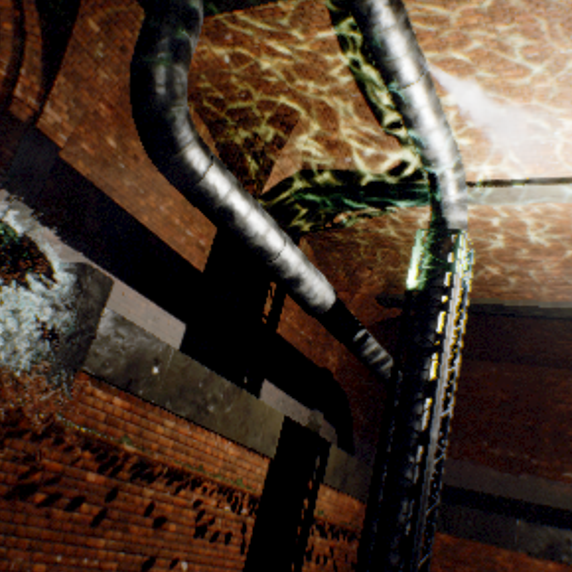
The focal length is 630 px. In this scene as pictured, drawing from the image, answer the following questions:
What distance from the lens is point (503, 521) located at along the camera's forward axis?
15.3 m

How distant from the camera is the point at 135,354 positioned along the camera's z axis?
22.5 ft

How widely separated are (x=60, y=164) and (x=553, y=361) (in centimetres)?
1484

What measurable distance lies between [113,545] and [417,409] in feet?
15.0

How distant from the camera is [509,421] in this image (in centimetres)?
1841

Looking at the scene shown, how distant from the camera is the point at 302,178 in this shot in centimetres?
1202

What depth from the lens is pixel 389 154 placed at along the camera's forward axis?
10.8 meters

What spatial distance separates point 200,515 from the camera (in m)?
8.18

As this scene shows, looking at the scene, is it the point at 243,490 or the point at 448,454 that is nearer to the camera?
the point at 243,490

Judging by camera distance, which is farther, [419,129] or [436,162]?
[436,162]

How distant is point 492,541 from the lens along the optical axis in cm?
1526

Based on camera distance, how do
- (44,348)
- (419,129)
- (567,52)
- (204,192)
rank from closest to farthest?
1. (44,348)
2. (204,192)
3. (567,52)
4. (419,129)

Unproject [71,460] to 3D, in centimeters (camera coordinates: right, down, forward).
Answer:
(-213, 171, 625)

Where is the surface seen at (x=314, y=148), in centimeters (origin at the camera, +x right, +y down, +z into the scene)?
(50, -249, 1126)

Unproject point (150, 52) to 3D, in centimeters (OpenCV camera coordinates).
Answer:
(-145, -251, 657)

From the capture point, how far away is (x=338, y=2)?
7.86m

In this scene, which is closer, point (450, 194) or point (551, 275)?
point (450, 194)

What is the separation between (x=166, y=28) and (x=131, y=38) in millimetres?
2304

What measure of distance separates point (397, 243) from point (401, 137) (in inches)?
165

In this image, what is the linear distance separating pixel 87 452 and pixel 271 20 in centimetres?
596

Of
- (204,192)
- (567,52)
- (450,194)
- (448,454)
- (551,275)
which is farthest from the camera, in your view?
(448,454)

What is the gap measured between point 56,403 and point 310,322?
10040 mm

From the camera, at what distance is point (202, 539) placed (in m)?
8.25
